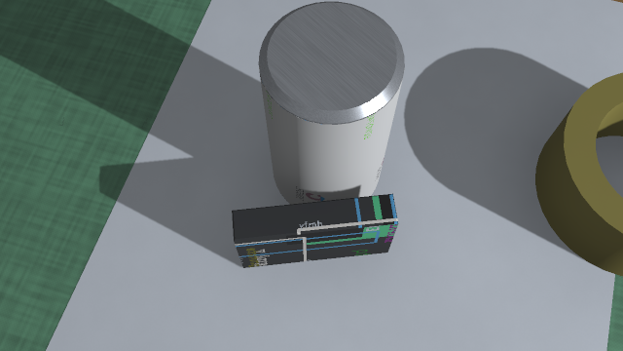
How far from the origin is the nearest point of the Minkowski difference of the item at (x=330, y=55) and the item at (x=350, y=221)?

Roughly 7 mm.

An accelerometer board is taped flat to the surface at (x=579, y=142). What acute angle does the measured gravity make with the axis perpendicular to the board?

Roughly 0 deg.

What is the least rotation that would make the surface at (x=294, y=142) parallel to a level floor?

Roughly 90 deg.

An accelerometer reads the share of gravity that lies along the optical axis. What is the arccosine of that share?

Roughly 24 deg.

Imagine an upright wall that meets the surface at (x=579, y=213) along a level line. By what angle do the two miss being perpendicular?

Roughly 90 deg.

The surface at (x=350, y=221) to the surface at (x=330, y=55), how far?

Roughly 89 mm.

